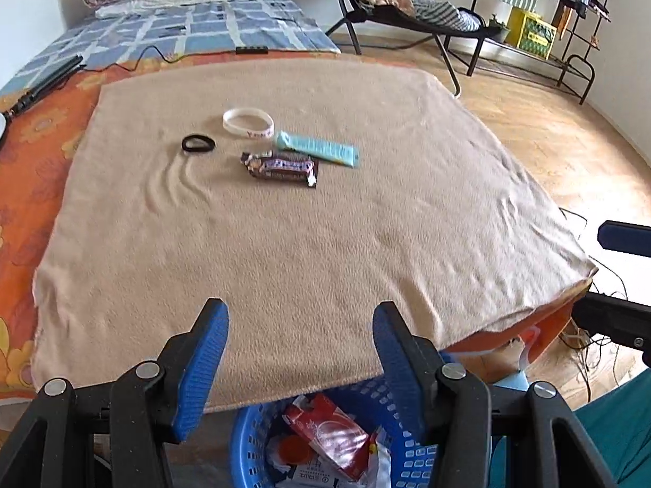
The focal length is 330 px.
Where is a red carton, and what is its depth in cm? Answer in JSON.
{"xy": [319, 422], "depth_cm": 38.4}
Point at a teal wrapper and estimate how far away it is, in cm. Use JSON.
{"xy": [322, 148], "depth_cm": 37.7}
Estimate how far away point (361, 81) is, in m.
0.538
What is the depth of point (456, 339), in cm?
24.2
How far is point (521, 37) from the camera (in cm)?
144.7
